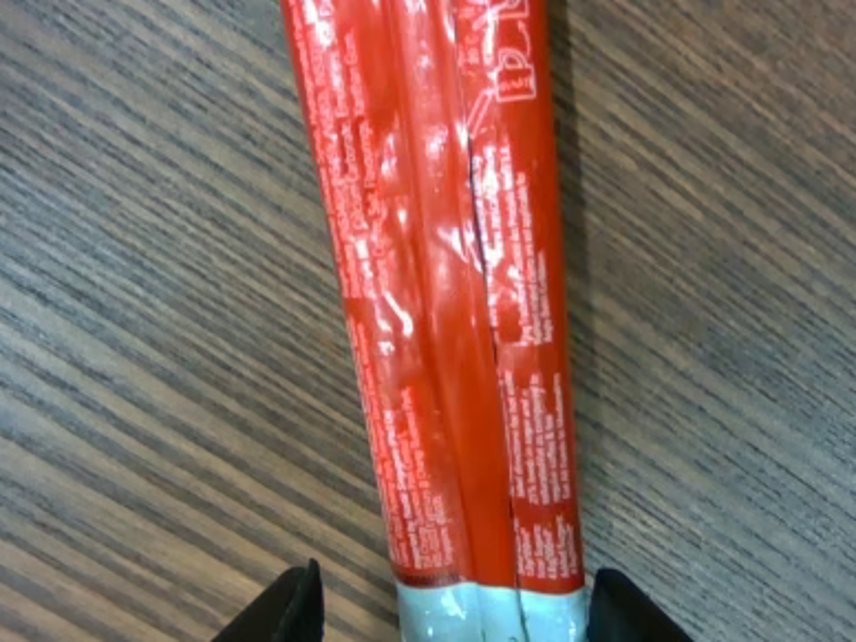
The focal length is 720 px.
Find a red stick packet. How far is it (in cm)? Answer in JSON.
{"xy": [413, 18], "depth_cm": 7.4}
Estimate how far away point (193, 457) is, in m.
0.108
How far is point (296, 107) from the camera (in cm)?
9.1
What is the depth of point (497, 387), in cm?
8.4
